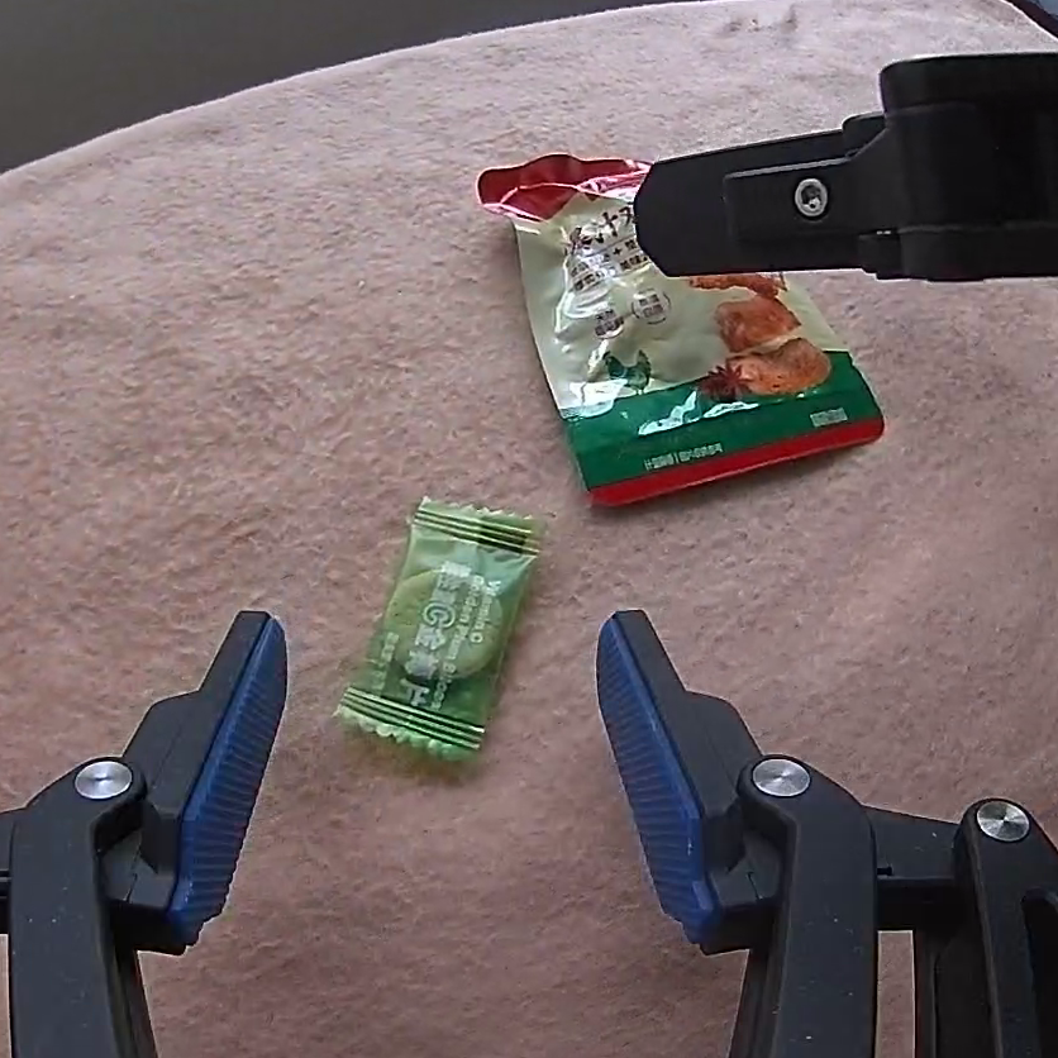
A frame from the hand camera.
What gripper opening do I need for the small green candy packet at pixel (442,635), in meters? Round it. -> 0.02 m wide.
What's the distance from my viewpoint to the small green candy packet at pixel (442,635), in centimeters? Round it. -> Approximately 13 cm.
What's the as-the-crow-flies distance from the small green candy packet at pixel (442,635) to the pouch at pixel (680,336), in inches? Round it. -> 3 in
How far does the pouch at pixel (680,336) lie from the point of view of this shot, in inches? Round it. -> That's 6 in.
